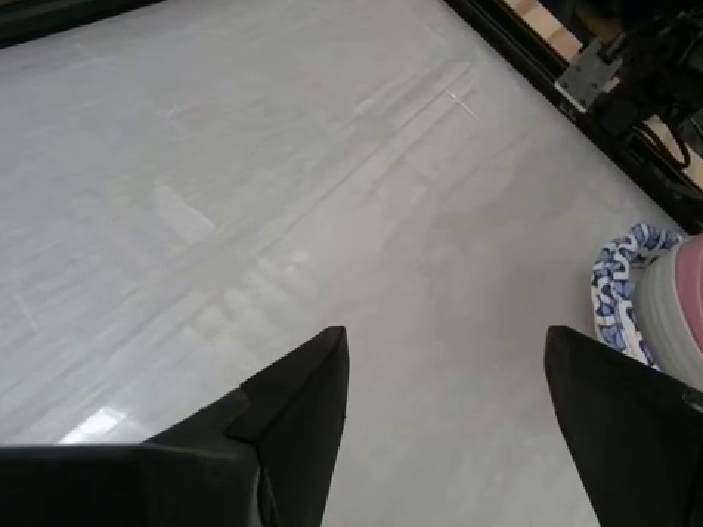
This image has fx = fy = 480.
Quick check: how far is the spot at pixel column 160, row 479 from the spot at pixel column 437, row 211 (cm)? Leave out the unit.
=> 38.3
Tell me the distance from the viewpoint to the spot at pixel column 519, row 353. (Unit: cm) Leave out the unit.
=> 37.0
What is the direct line distance between the spot at pixel column 420, row 490 and the spot at pixel column 519, row 353 (cm)? Leave out the unit.
=> 14.0
Which one is closer to the lens, the spot at pixel column 430, row 174 or the spot at pixel column 420, row 490, in this image?
=> spot at pixel column 420, row 490
hey which is further back, the spot at pixel column 160, row 479 or the spot at pixel column 437, row 211
=> spot at pixel column 437, row 211
Could you work out the distance between the spot at pixel column 430, row 174 and the spot at pixel column 98, row 241 (cm)? Leave out the unit.
=> 26.2
nearer the camera? the spot at pixel column 98, row 241 or the spot at pixel column 346, row 126
=> spot at pixel column 98, row 241
